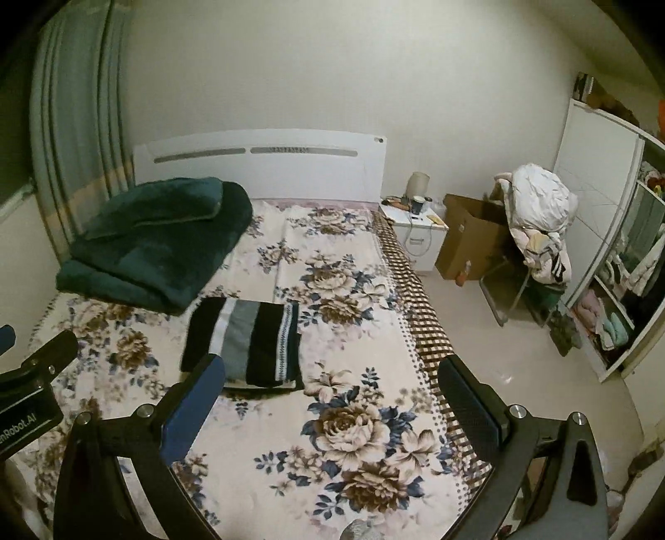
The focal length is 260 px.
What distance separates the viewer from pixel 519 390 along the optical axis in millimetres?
1006

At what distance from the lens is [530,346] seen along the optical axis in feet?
4.040

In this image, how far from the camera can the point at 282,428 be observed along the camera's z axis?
47.9 centimetres

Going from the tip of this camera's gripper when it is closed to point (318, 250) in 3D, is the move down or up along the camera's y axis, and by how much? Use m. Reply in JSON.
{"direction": "up", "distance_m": 0.162}

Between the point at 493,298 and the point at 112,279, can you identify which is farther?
the point at 493,298

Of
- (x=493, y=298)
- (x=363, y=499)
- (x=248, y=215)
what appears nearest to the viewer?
(x=363, y=499)

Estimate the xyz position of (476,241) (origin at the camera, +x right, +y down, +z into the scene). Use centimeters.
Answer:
(94.5, -25.9, 143.5)

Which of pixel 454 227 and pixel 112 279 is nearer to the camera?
pixel 112 279

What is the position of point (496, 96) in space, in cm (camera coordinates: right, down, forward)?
(112.5, -125.1, 109.0)

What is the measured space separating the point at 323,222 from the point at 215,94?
0.958m

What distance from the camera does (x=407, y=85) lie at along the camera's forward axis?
3.585ft

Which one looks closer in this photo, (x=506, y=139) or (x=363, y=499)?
(x=363, y=499)

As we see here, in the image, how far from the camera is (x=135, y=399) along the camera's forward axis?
1.463 ft

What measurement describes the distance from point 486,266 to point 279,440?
1702 millimetres

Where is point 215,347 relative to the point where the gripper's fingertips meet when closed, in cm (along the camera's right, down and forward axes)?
(-24.1, 10.1, 35.9)

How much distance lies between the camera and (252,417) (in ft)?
1.602

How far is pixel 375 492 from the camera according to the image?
14.77 inches

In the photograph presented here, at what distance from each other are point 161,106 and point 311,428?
1.682 m

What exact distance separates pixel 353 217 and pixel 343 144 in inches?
17.14

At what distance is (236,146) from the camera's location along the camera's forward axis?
1195 mm

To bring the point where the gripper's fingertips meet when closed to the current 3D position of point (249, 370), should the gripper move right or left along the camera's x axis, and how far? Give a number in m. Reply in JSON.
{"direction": "left", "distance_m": 0.162}

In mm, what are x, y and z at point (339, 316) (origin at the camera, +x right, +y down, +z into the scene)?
(32, 103, 750)

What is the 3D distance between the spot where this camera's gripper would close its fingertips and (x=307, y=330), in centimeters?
58.5

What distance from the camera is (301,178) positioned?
1347mm

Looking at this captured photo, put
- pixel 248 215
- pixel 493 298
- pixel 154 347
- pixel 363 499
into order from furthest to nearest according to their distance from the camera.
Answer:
pixel 493 298
pixel 248 215
pixel 154 347
pixel 363 499

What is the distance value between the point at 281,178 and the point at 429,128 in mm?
958

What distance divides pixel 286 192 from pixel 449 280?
121.4 centimetres
